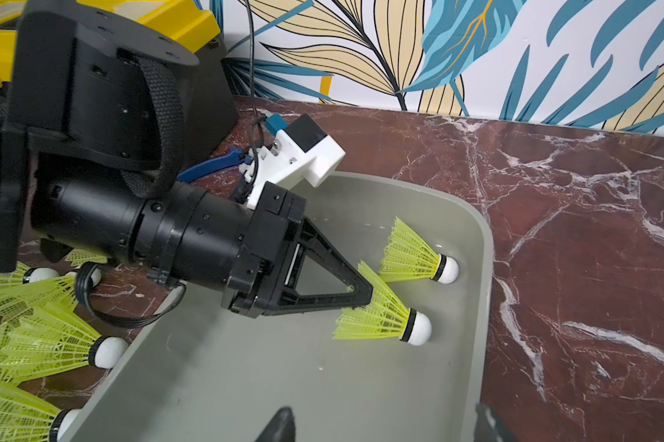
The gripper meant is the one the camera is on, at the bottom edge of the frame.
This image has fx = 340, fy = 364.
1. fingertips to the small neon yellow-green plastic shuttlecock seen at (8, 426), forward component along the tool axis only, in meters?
approximately 0.108 m
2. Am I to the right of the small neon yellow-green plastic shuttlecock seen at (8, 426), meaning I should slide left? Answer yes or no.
yes
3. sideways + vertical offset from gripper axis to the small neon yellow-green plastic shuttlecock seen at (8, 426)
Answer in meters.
left by 0.297 m and down by 0.159 m
